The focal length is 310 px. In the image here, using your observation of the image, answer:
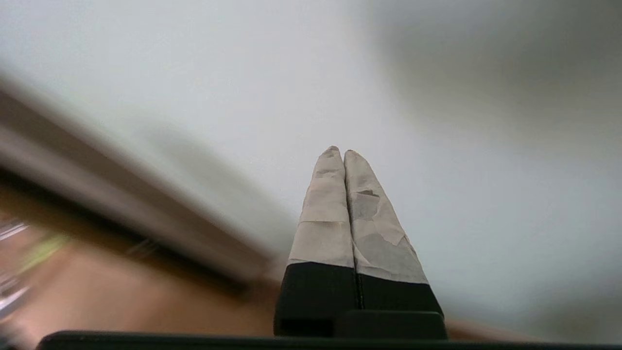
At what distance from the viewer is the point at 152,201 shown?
796 mm

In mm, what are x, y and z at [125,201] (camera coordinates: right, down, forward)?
(-455, 61, 760)

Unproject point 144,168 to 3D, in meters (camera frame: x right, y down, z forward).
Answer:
(-0.418, -0.020, 0.779)

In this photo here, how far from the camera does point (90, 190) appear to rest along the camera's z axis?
71.9 cm

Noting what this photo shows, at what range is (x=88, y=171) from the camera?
0.711 m

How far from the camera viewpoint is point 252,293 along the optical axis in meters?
1.150

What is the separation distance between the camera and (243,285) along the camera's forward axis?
3.758 ft

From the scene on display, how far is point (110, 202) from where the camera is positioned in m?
0.750

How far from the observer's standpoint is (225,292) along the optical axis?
3.700 feet

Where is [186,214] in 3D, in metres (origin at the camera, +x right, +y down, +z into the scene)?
(-0.336, 0.101, 0.836)

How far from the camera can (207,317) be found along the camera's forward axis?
118.1cm

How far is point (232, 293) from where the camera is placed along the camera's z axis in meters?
1.150
